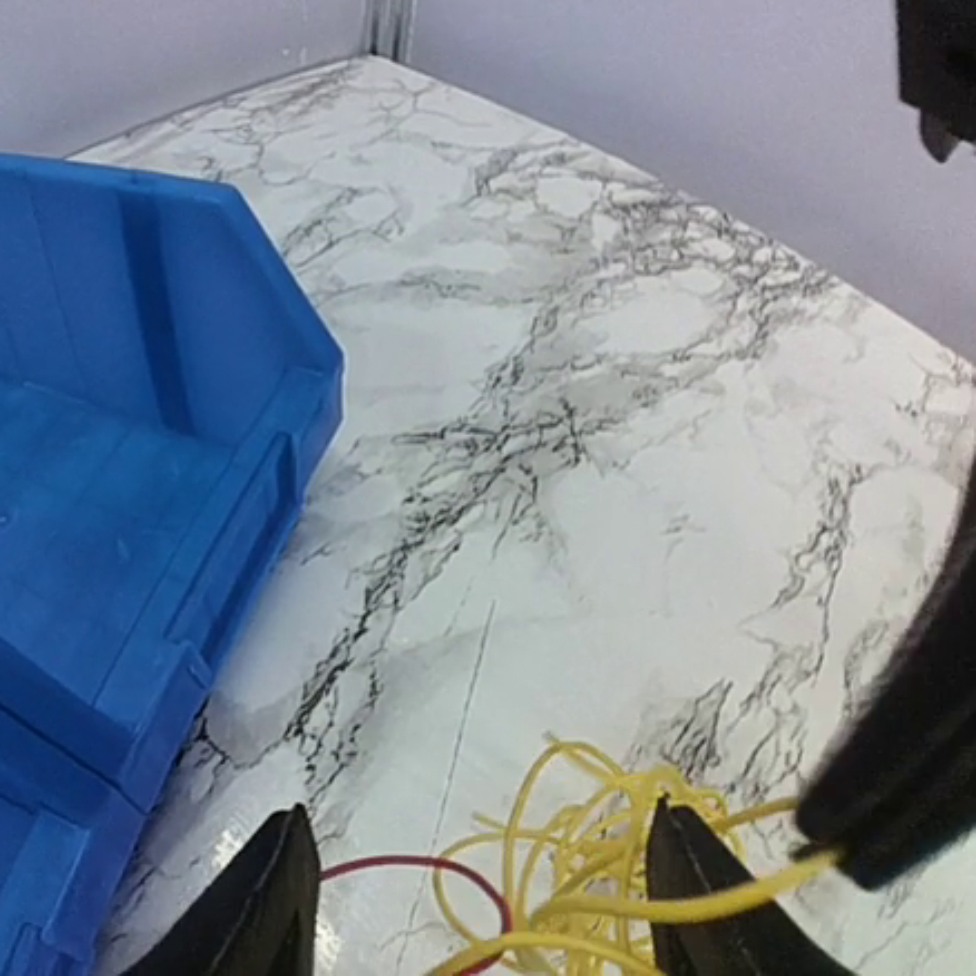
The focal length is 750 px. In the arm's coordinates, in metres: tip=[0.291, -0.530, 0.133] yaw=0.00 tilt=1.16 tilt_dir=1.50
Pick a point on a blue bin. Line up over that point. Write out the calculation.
Blue bin: pixel (47, 384)
Spot straight below the gripper: (424, 928)
Offset right in the picture ≈ -0.167 m
Offset up in the picture ≈ 0.190 m
Picture right, in the arm's axes = (cos(yaw), sin(yaw)) = (cos(0.00), sin(0.00)) = (1.000, 0.000)
Picture up, in the arm's axes = (-sin(yaw), cos(yaw)) = (0.000, 1.000)
Move = offset right * picture right + offset up * picture up = -0.167 * (1.000, 0.000) + 0.190 * (0.000, 1.000) = (-0.167, 0.190) m
Target = tip + move = (0.291, -0.530) + (-0.167, 0.190) = (0.124, -0.340) m
Distance to move = sqrt((-0.167)^2 + 0.190^2) = 0.253 m
Lined up already (within 0.02 m)? 0.253 >= 0.02, so no
